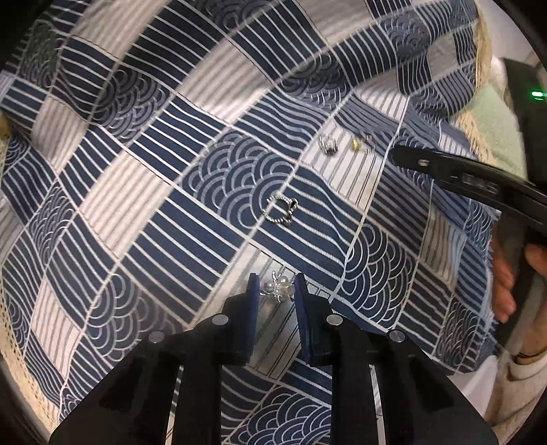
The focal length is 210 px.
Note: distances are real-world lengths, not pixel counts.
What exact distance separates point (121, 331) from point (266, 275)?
120 millimetres

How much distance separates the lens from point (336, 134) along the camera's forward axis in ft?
0.614

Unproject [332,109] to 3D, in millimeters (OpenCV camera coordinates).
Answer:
(65, -128, 196)

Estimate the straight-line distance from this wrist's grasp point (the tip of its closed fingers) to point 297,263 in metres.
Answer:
0.027

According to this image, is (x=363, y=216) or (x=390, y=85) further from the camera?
(x=390, y=85)

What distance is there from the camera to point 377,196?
17.5 cm

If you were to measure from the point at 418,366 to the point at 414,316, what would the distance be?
135 mm

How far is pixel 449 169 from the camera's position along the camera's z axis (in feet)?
0.294

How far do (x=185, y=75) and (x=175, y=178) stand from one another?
10.7 cm

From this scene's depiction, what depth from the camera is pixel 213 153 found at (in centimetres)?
16.2

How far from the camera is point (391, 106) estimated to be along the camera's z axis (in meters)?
0.212

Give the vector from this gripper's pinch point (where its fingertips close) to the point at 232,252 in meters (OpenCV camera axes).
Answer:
(-0.028, -0.018, 0.013)

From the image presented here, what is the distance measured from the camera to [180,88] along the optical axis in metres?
0.159

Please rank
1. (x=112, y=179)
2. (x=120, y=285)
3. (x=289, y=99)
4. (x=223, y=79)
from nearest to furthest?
(x=120, y=285) < (x=112, y=179) < (x=223, y=79) < (x=289, y=99)

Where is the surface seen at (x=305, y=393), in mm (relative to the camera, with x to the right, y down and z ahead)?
(25, 123, 119)

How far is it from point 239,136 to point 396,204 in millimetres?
159

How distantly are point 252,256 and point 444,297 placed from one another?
203 millimetres

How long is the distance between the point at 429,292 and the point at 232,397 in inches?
7.72

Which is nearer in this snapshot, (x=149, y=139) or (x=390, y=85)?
(x=149, y=139)

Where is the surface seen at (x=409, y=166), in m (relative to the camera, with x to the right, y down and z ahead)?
(0.106, -0.048, 0.133)

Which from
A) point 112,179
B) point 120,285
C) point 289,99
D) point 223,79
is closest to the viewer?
point 120,285

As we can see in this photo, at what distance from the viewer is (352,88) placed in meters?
0.206

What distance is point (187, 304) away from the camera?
12.8 centimetres

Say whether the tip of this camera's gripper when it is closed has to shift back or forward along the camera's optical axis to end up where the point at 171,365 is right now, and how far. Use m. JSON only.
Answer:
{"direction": "back", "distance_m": 0.073}

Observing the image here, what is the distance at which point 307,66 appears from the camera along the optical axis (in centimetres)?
17.1

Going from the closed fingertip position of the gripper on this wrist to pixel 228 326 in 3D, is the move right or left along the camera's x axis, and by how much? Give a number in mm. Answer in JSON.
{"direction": "left", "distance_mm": 17}
